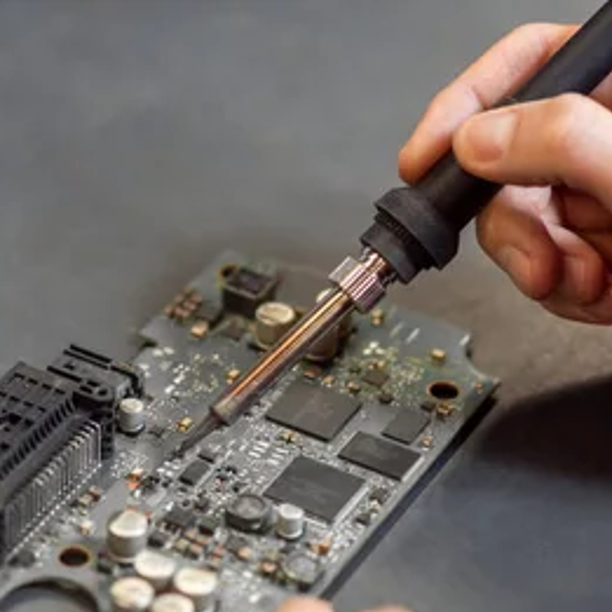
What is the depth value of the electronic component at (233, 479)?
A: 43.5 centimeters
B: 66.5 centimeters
B
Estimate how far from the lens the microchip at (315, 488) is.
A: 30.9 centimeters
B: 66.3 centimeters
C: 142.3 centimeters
B
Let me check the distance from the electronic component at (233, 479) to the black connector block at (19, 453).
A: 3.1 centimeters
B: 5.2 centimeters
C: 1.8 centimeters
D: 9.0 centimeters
B
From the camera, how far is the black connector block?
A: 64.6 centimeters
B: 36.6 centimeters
A
